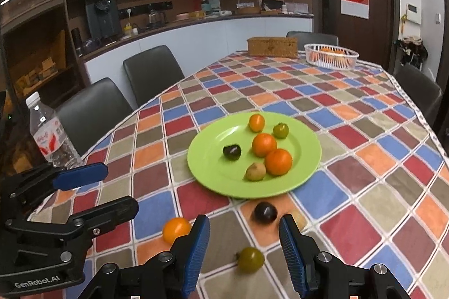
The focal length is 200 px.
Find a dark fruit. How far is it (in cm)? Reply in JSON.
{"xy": [265, 212], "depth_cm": 22.7}
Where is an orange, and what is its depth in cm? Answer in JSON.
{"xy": [279, 160], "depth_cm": 27.0}
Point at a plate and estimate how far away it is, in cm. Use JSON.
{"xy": [219, 174], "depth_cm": 28.9}
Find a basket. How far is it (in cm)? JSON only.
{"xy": [336, 57], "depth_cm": 68.6}
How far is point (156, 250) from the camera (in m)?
0.217
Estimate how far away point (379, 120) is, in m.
0.397
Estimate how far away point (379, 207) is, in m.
0.232
